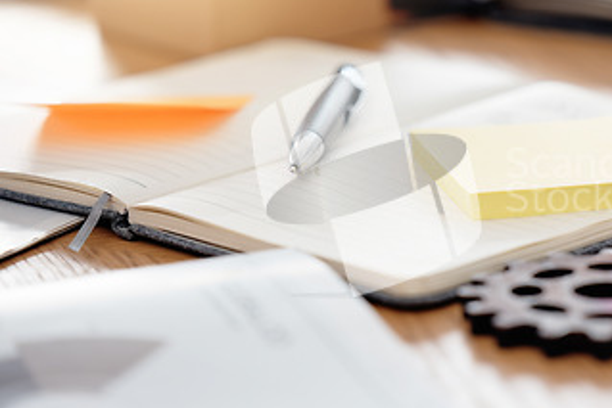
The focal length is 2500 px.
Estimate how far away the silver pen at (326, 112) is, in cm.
94.4
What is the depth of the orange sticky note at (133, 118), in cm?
97.1
